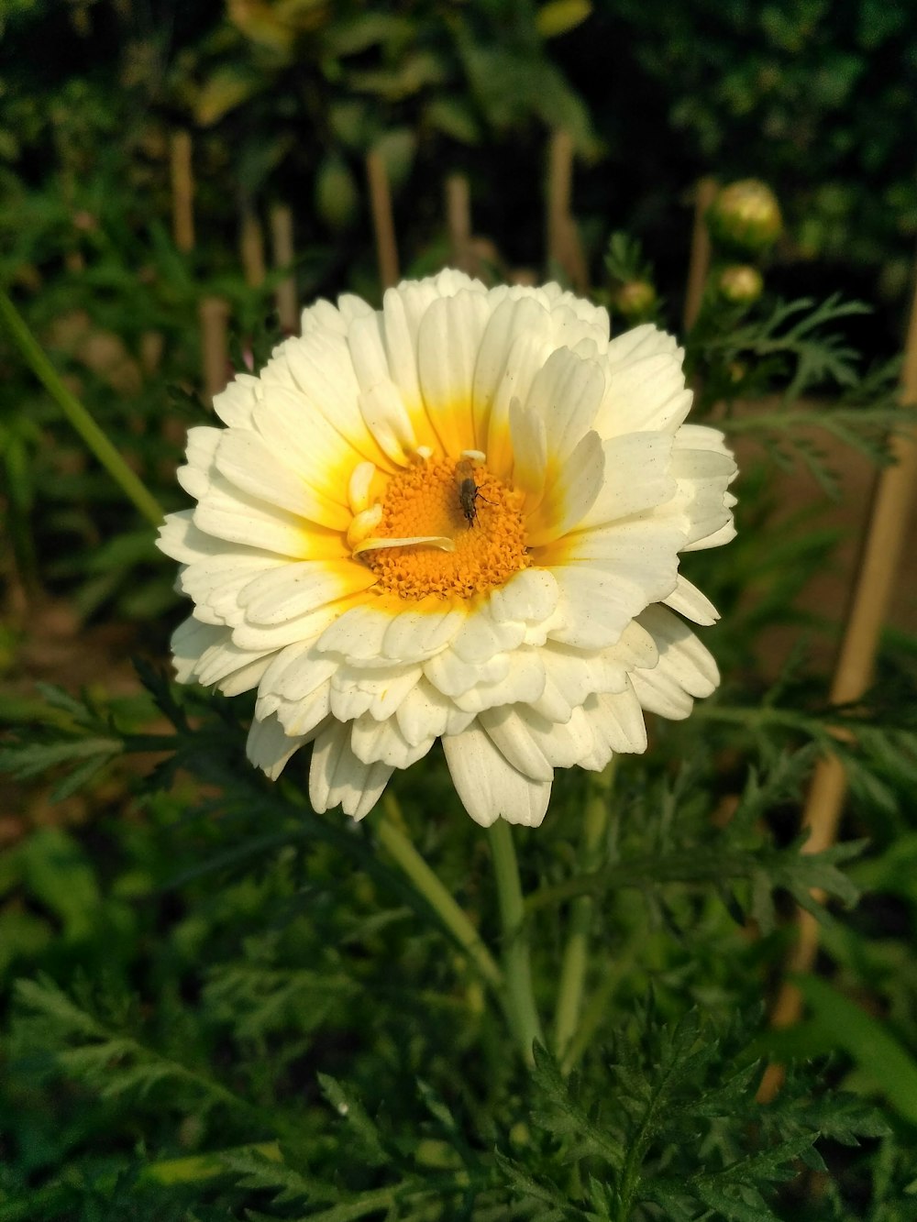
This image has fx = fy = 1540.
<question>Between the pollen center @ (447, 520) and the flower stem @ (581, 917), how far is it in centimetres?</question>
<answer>roughly 5.7 cm</answer>
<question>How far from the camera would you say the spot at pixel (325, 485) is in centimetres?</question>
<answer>roughly 19.2 cm</answer>
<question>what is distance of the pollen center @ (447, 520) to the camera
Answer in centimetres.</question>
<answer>roughly 19.4 cm</answer>
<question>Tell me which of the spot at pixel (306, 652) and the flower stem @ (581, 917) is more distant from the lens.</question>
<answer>the flower stem @ (581, 917)</answer>
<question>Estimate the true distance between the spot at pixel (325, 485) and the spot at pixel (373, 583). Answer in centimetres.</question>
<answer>roughly 1.4 cm</answer>
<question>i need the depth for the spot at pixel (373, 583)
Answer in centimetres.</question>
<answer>roughly 18.7 cm</answer>
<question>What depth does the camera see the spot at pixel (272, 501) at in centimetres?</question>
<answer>roughly 18.2 cm</answer>
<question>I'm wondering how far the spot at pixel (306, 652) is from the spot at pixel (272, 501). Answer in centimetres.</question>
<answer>roughly 2.2 cm</answer>
